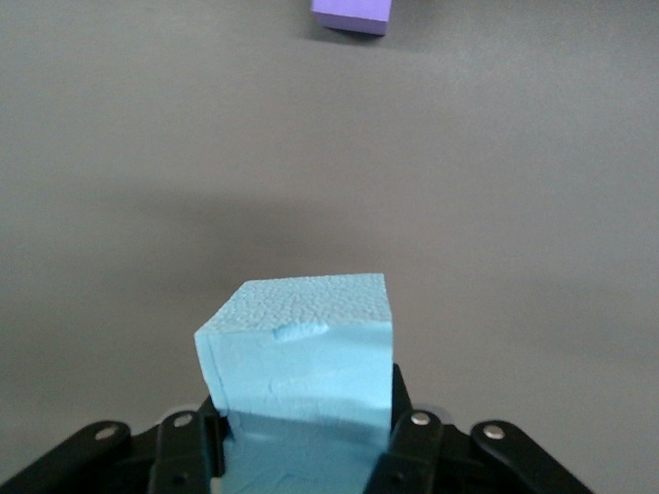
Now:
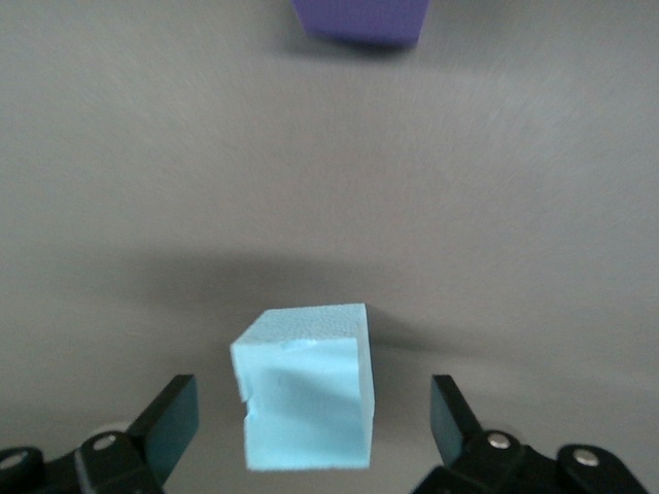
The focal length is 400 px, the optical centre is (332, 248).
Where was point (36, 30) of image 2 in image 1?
[163, 29]
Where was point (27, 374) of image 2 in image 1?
[160, 231]
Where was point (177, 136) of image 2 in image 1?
[246, 93]
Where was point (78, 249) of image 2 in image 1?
[189, 158]
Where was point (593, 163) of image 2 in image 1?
[472, 112]
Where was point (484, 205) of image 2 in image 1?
[414, 135]
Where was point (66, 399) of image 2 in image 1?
[183, 245]
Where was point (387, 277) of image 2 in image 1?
[362, 174]
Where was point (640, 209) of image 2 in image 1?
[496, 138]
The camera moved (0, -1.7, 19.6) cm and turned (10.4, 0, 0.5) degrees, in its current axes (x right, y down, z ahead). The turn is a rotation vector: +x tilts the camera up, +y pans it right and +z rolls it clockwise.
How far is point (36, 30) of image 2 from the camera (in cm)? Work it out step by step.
Same point in image 1: (163, 29)
Lens distortion: small
With the camera's turn undone = (163, 29) rotated by (-10.4, 0, -0.5) degrees = (174, 117)
Parallax in x = 174 − 36 = 138 px
Pixels from centre = 174 − 332 = -158 px
Depth = (focal length × move right − pixels from centre × move ahead) ÷ parallax = (400 × 0 − (-158) × 19.6) ÷ 138 = (0 − (-3096.8)) ÷ 138 = 3096.8 ÷ 138 = 22.4 cm
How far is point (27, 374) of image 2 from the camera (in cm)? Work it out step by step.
Same point in image 1: (160, 231)
Lens distortion: small
With the camera's turn undone = (160, 231) rotated by (-10.4, 0, -0.5) degrees = (159, 306)
Parallax in x = 159 − 27 = 132 px
Pixels from centre = 159 − 332 = -173 px
Depth = (focal length × move right − pixels from centre × move ahead) ÷ parallax = (400 × 0 − (-173) × 19.6) ÷ 132 = (0 − (-3390.8)) ÷ 132 = 3390.8 ÷ 132 = 25.7 cm
